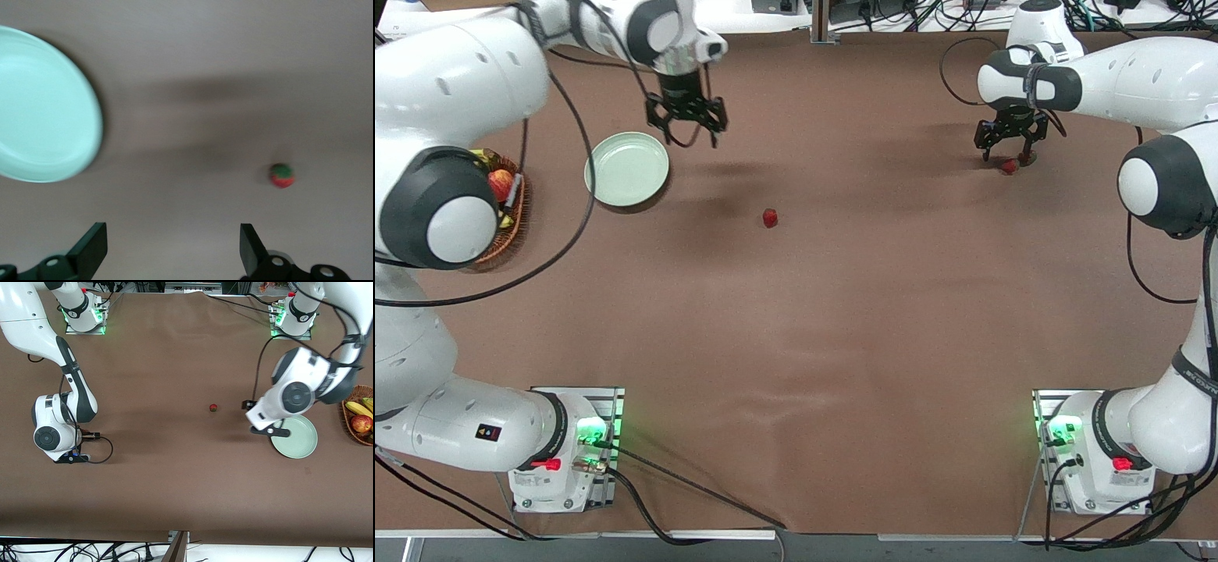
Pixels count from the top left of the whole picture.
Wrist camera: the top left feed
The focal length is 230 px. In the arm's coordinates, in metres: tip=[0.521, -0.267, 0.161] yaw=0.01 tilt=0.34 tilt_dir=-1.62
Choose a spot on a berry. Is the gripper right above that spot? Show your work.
Berry: at (281, 175)
Spot straight below the gripper: (182, 137)
Error right in the image ≈ 0.137 m
Error up in the image ≈ -0.051 m
Image right, in the arm's axes = (cos(yaw), sin(yaw)) = (cos(0.01), sin(0.01)) = (1.000, 0.010)
Image up, in the arm's axes = (-sin(yaw), cos(yaw)) = (-0.010, 1.000)
Move = error right × image right + error up × image up = 0.137 × (1.000, 0.010) + (-0.051) × (-0.010, 1.000) = (0.138, -0.050) m
New position = tip + move = (0.521, -0.267) + (0.138, -0.050) = (0.659, -0.317) m
Distance to move = √(0.138² + (-0.050)²) = 0.147 m
Lined up (within 0.02 m)? 0.147 ≥ 0.02, so no
